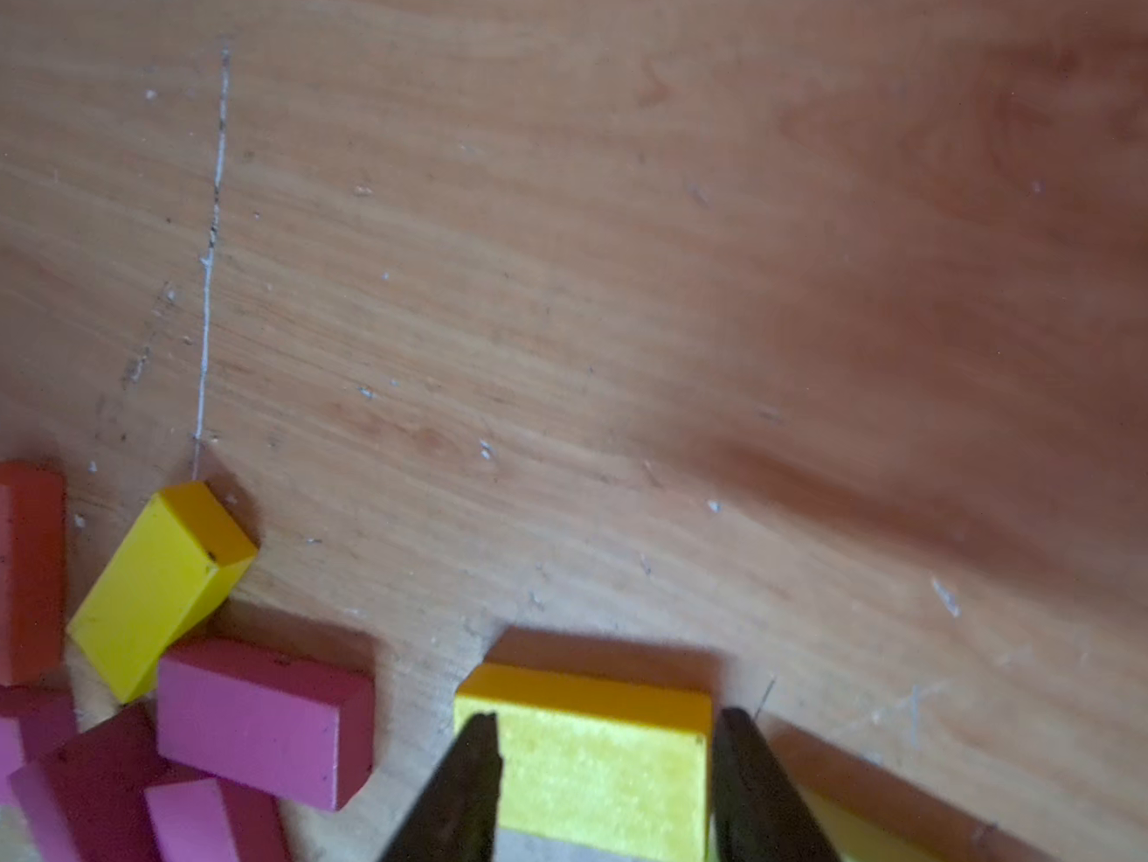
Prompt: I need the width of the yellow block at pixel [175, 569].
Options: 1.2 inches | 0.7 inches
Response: 1.2 inches

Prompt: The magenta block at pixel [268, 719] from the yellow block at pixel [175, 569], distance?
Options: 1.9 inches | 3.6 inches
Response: 1.9 inches

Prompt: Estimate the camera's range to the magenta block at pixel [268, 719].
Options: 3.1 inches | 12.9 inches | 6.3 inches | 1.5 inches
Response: 6.3 inches

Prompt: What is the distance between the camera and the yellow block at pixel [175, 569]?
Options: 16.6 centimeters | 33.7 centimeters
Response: 16.6 centimeters

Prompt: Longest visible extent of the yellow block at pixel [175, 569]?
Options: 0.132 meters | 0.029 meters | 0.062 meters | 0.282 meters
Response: 0.062 meters

